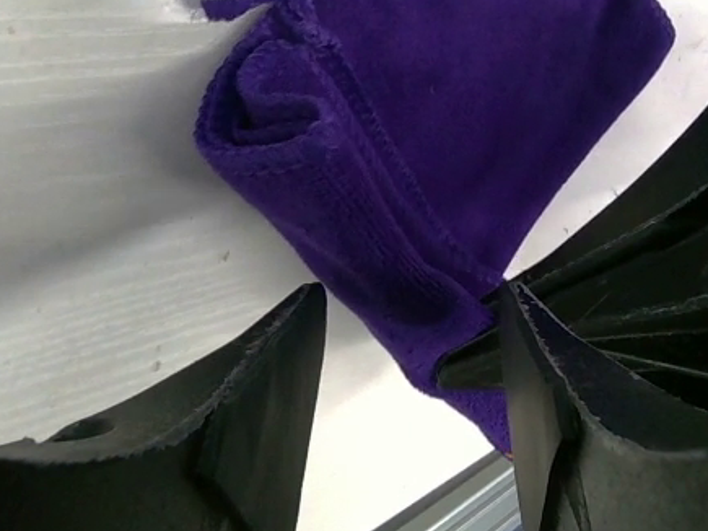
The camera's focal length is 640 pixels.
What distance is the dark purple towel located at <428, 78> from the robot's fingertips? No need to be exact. approx 8 cm
